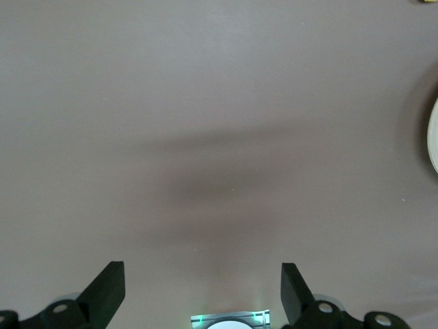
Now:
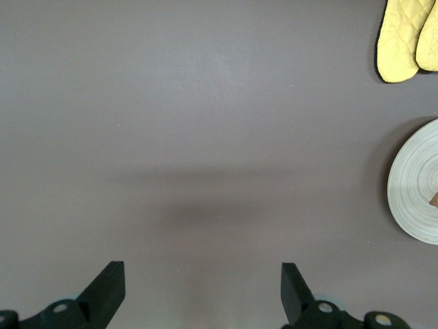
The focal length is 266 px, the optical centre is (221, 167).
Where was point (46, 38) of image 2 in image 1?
out of view
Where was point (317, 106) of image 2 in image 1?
[337, 46]
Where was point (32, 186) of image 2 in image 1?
[26, 178]
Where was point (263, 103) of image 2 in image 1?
[271, 51]
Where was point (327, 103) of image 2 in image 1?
[349, 40]
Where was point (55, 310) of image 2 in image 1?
on the gripper
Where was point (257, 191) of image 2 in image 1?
[272, 156]
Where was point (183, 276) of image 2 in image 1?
[201, 255]
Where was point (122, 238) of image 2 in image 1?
[130, 222]
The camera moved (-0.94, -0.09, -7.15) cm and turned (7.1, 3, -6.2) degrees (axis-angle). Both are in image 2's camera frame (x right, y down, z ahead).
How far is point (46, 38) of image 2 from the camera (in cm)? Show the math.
Match in image 1: out of view, so can't triangulate
Depth: about 51.8 cm
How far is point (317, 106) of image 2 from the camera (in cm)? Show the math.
Match in image 1: (337, 46)
Lens distortion: small
With the camera's turn undone = (337, 46) rotated by (-7.1, -3, 6.2) degrees = (326, 97)
Shift in x = 326 - 317 = 9 px, too small to triangulate
Depth: about 56.4 cm
